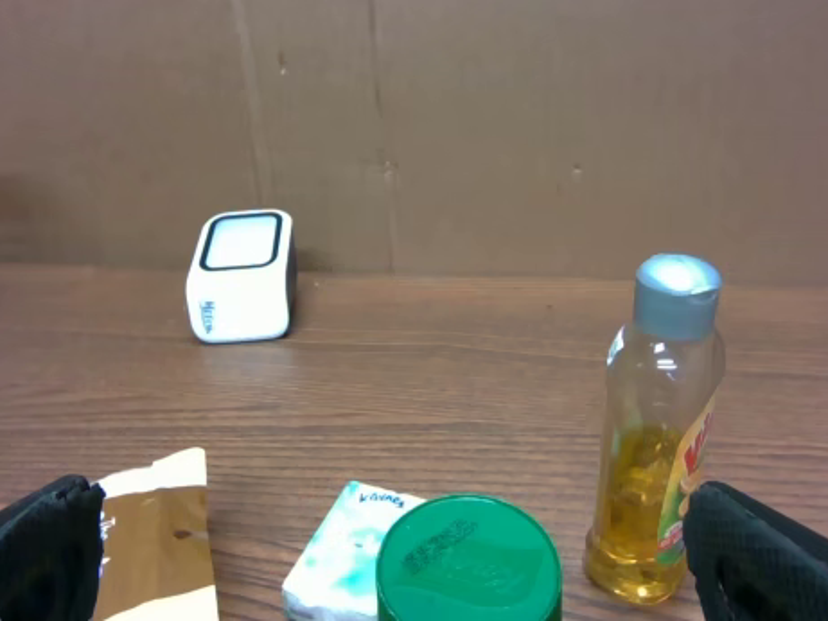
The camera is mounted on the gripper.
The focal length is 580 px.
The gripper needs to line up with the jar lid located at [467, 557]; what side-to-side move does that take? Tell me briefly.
Just about 2.1cm right.

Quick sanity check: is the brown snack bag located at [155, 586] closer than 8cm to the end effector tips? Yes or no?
No.

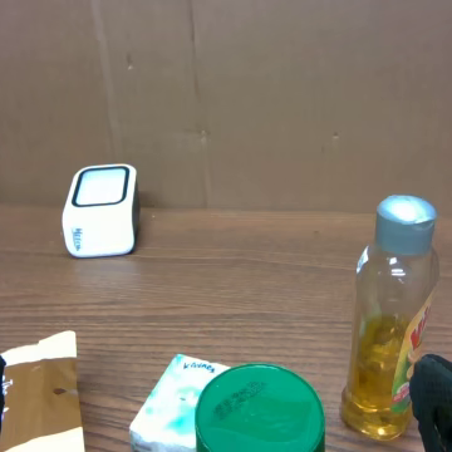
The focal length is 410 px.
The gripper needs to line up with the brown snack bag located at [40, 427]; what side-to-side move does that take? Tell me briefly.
Just about 9.9cm left.

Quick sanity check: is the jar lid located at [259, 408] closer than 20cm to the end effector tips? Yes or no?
Yes.

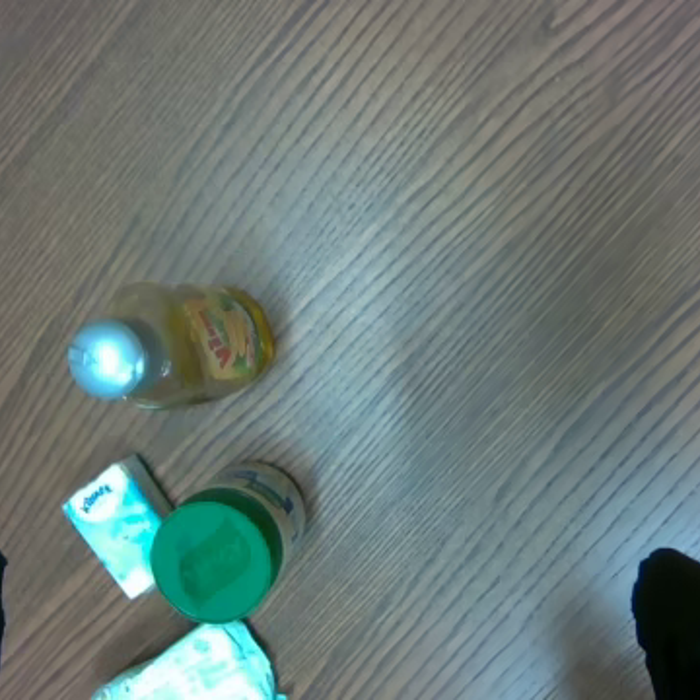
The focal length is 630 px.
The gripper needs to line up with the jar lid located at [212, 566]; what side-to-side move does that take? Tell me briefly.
Just about 6.4cm left.

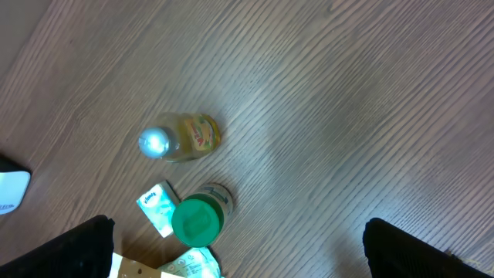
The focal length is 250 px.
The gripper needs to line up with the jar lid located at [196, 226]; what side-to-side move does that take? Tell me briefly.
Just about 6.4cm left.

